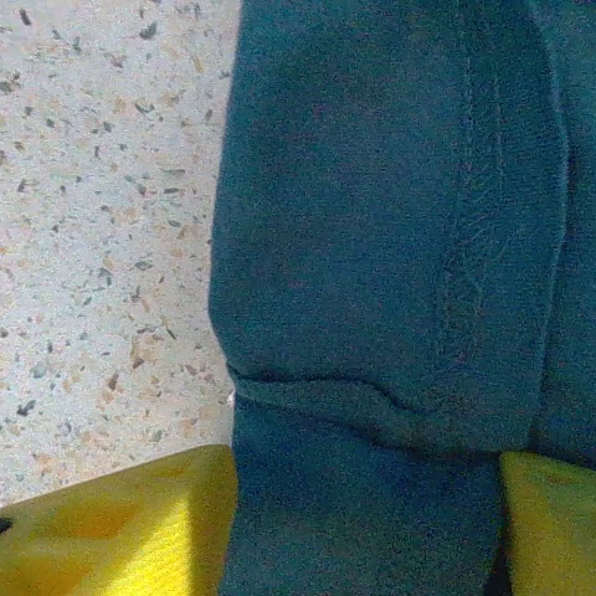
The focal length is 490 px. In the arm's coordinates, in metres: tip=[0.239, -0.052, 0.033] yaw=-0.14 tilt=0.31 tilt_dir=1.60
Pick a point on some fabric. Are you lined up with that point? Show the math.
Fabric: at (483, 248)
Spot straight below the gripper: (364, 470)
Offset right in the image ≈ 0.022 m
Offset up in the image ≈ 0.043 m
Image right, in the arm's axes = (cos(yaw), sin(yaw)) = (cos(-0.14), sin(-0.14)) = (0.990, -0.140)
Image up, in the arm's axes = (-sin(yaw), cos(yaw)) = (0.140, 0.990)
Move = offset right × image right + offset up × image up = 0.022 × (0.990, -0.140) + 0.043 × (0.140, 0.990) = (0.028, 0.039) m
Goal = tip + move = (0.239, -0.052) + (0.028, 0.039) = (0.267, -0.013) m
Distance to move = √(0.028² + 0.039²) = 0.048 m
Lined up (within 0.02 m)? 0.048 ≥ 0.02, so no
